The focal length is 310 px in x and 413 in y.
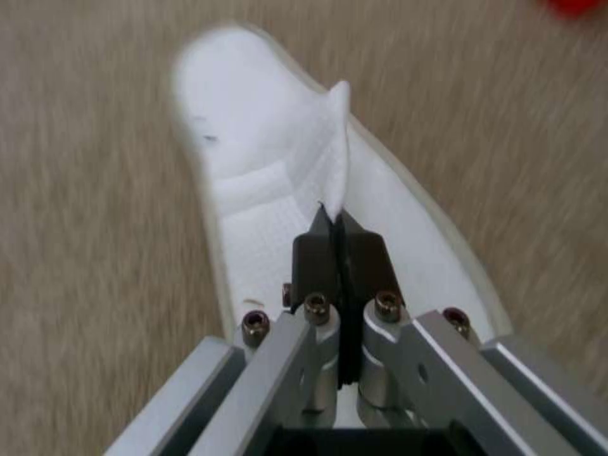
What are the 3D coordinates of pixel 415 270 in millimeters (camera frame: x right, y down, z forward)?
(54, 16, 146)

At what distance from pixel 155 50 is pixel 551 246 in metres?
0.267

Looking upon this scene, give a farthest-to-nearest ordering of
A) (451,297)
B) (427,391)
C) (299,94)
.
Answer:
1. (299,94)
2. (451,297)
3. (427,391)

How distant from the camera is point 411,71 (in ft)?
0.621

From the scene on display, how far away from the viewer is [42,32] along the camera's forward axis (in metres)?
0.249

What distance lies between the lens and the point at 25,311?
16.9 cm

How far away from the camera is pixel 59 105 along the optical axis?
0.219 meters

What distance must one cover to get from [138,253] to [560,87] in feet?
0.834

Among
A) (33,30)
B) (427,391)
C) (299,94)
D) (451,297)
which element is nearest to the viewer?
(427,391)

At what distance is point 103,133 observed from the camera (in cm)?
20.5

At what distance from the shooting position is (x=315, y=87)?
194 millimetres

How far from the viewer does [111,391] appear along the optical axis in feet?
0.488

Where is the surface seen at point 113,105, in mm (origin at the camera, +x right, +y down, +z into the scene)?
(-134, -65, 212)

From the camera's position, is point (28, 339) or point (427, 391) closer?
point (427, 391)

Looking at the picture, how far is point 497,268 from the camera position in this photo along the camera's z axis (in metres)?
0.145

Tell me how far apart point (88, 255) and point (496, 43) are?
0.267 metres

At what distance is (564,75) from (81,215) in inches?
11.70

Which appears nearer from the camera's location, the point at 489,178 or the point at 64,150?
the point at 489,178

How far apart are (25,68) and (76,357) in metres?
0.194

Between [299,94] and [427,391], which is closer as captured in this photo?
[427,391]

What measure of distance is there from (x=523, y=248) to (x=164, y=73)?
238 millimetres

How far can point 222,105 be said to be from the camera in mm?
198

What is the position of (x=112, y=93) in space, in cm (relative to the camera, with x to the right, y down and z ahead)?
(-13.7, -7.2, 21.6)
